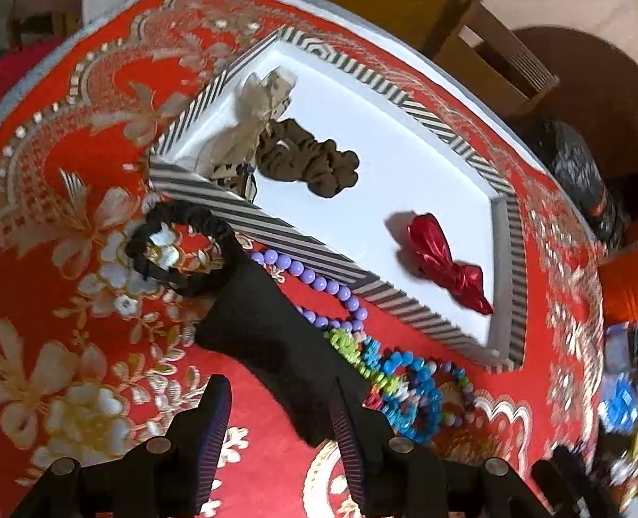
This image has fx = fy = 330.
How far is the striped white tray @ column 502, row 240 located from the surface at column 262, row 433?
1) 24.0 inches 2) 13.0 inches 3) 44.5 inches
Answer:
2)
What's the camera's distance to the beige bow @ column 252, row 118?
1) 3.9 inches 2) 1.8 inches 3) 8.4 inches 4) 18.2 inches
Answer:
3)
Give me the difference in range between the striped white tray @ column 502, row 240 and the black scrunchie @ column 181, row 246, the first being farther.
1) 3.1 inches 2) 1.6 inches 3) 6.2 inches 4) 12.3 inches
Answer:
3)
